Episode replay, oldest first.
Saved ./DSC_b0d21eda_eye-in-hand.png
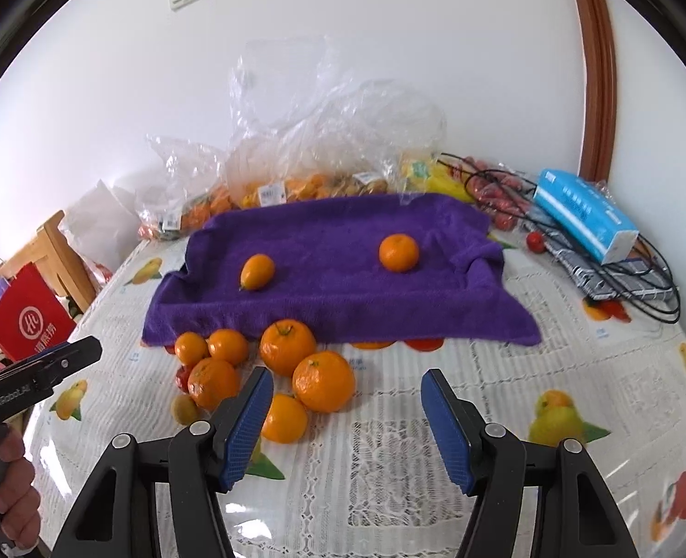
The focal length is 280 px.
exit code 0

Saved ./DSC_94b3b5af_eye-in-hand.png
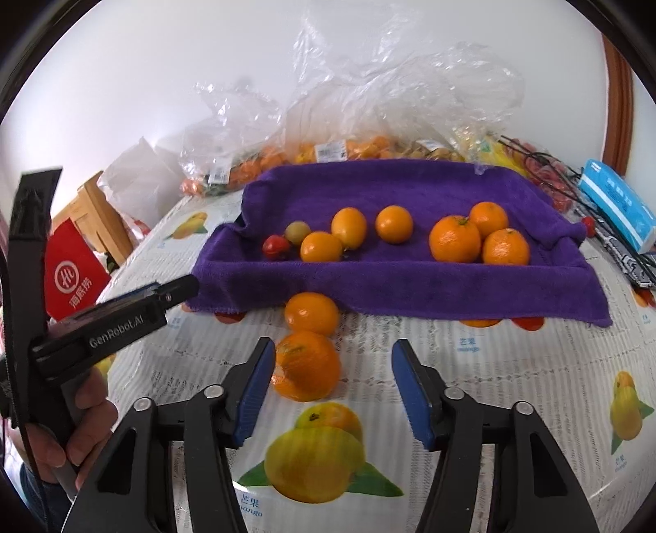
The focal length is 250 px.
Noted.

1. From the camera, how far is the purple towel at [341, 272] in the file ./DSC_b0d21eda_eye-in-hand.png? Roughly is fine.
about 30 cm
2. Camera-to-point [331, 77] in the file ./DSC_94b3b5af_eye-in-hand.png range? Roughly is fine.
about 19 cm
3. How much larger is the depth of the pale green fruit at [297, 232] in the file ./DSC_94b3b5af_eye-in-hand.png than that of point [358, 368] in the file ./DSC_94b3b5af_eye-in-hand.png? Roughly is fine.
about 8 cm
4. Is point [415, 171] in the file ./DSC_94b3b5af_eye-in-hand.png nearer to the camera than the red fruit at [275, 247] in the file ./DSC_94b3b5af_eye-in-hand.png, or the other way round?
the red fruit at [275, 247] in the file ./DSC_94b3b5af_eye-in-hand.png
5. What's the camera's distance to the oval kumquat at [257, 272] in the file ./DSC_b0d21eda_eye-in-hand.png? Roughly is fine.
about 28 cm
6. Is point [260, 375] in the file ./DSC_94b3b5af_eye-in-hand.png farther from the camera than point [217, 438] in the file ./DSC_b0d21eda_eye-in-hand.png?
yes
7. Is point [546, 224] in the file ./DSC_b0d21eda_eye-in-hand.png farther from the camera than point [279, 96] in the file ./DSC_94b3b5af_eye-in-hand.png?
no
